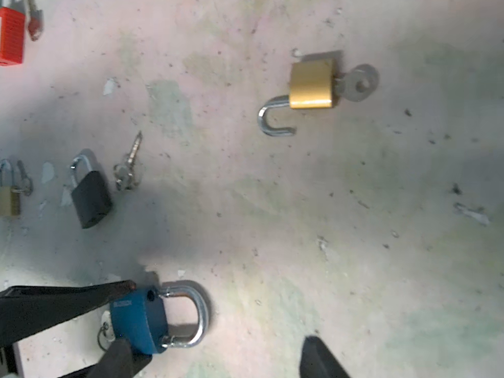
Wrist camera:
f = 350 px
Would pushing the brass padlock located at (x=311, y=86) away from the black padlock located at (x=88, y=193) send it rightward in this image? yes
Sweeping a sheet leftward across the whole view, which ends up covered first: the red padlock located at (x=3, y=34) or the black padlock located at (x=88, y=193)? the black padlock
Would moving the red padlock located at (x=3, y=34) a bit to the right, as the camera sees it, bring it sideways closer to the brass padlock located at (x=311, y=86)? yes
